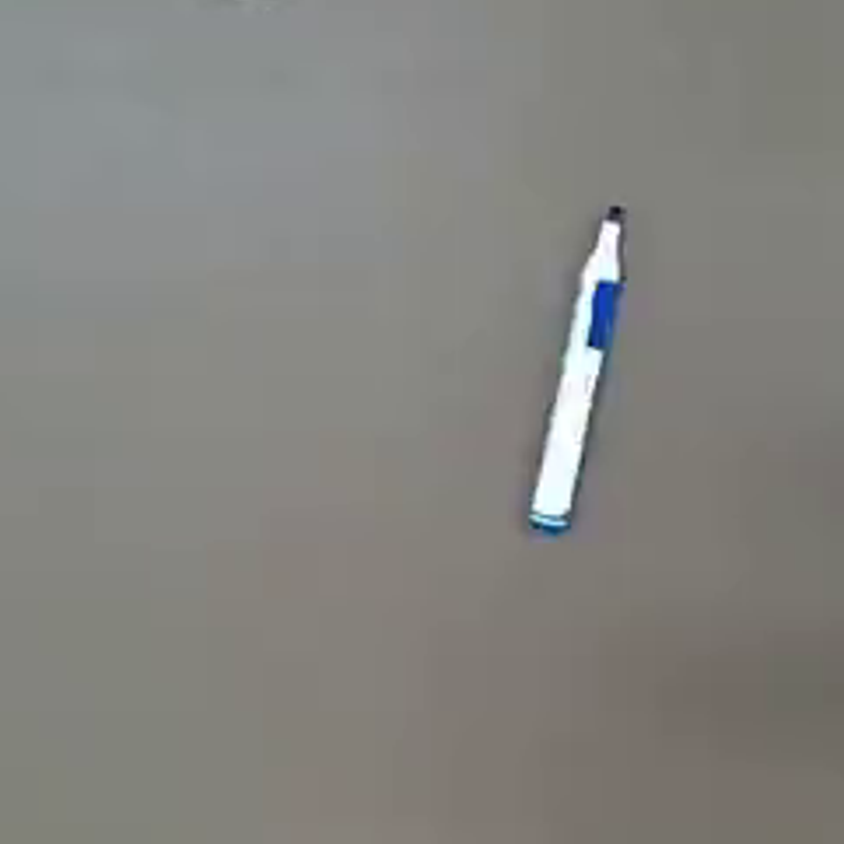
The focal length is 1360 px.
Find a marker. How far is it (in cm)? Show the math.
Pixel: (572, 372)
Endpoints: (545, 534), (618, 209)
Size in the image = √((618 - 545)² + (534 - 209)²) = 333 px
Physical size ≈ 13.7 cm
Distance = focal length × physical size / size in the image = 1360 × 13.7 / 333 = 56.0 cm
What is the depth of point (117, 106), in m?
0.564
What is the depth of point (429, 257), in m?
0.565
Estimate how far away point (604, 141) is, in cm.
55.3
